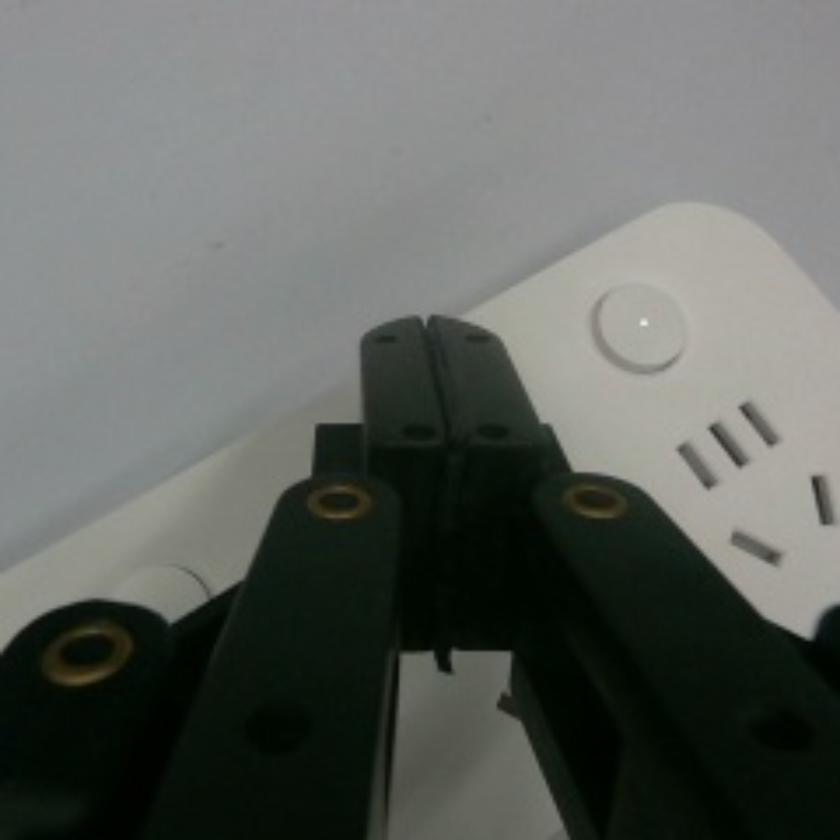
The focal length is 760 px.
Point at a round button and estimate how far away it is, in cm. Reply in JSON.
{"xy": [635, 313], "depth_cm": 12.2}
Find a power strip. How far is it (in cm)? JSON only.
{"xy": [712, 393], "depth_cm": 12.0}
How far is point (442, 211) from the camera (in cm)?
16.5
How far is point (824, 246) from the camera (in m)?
0.167
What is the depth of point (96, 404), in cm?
14.7
